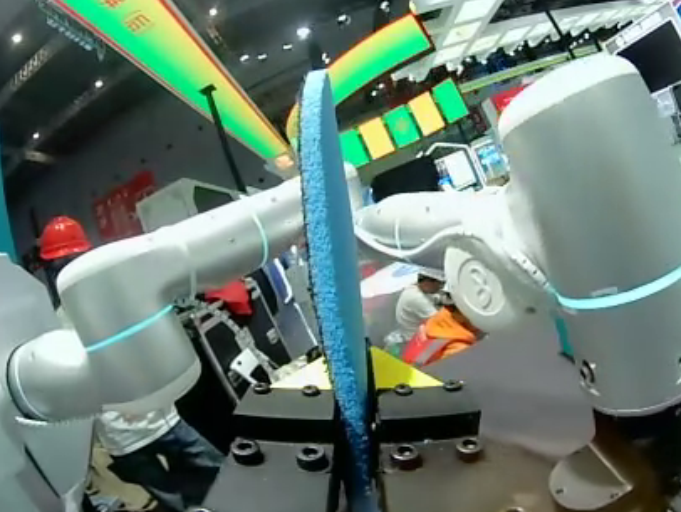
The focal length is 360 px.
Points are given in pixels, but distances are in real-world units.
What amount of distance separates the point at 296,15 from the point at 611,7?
8.371m

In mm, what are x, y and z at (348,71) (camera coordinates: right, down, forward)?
(149, -4188, 7340)

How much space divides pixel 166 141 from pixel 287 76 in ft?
10.731

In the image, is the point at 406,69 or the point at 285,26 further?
the point at 406,69

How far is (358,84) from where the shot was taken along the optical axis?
7.584 m

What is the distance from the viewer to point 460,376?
0.822 m

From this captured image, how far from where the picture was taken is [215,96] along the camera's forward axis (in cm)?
654.1

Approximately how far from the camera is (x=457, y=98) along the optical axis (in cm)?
778.1

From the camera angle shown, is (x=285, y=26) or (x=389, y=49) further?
(x=389, y=49)

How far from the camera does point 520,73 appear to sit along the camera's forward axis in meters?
7.433

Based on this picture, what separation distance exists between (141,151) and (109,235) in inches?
80.13

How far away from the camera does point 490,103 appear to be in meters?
7.252

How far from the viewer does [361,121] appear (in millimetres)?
8324

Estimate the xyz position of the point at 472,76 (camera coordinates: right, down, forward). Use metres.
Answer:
(3.414, -4.600, 7.920)

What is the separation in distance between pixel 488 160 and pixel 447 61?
9.506ft

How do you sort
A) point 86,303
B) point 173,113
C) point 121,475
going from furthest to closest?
point 173,113
point 121,475
point 86,303

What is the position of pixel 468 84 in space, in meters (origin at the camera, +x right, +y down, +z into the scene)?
(3.240, -4.272, 7.814)

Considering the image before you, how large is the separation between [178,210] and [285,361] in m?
3.275

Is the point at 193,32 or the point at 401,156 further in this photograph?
the point at 401,156

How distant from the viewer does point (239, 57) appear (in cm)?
663.7

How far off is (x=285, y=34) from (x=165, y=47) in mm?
2818

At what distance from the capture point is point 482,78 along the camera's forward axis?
772.4 centimetres

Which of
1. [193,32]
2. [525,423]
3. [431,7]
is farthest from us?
[431,7]
